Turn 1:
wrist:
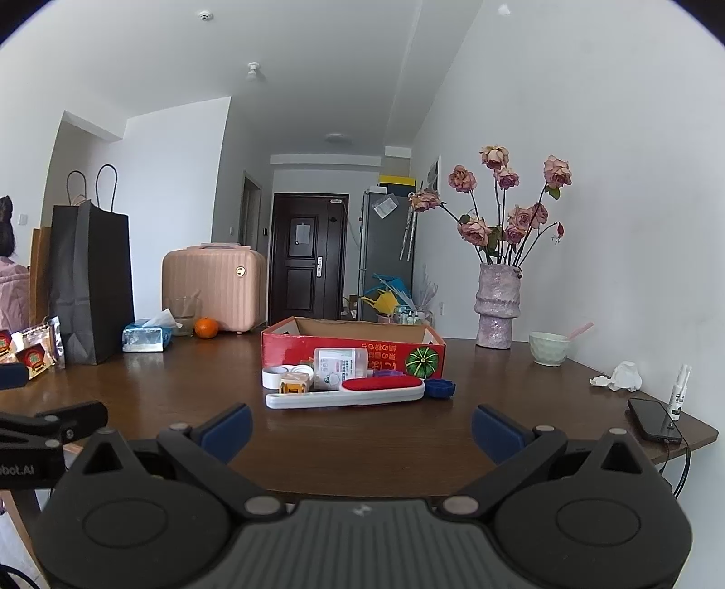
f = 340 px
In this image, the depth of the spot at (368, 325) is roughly 778 mm.
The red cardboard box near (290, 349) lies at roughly 570 mm from the camera.
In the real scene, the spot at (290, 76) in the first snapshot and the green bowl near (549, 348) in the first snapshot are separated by 2939 mm, point to point.
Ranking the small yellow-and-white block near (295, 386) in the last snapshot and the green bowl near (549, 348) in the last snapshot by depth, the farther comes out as the green bowl.
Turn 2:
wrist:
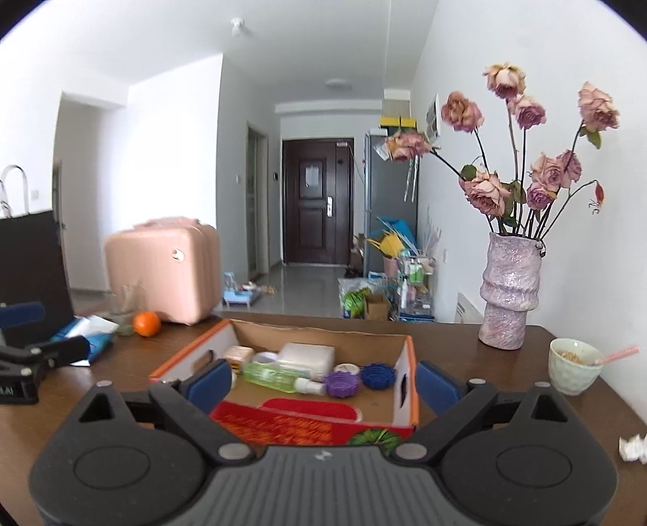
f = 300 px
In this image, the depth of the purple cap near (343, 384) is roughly 417 mm.
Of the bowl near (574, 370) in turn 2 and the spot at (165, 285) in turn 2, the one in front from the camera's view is the bowl near (574, 370) in turn 2.
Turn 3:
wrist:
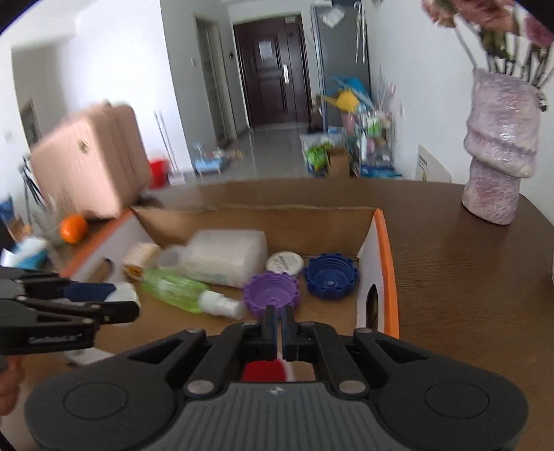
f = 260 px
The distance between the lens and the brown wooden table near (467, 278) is 235 mm.
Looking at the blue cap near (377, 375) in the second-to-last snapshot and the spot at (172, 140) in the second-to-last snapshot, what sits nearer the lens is the blue cap near (377, 375) in the second-to-last snapshot.
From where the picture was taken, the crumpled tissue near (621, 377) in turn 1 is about 515 mm away.
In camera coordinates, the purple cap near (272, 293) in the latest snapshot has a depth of 231 mm.
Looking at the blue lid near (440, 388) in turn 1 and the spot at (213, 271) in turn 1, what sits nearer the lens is the blue lid near (440, 388) in turn 1.
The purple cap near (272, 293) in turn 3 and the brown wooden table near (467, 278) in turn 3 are 222 mm apart.
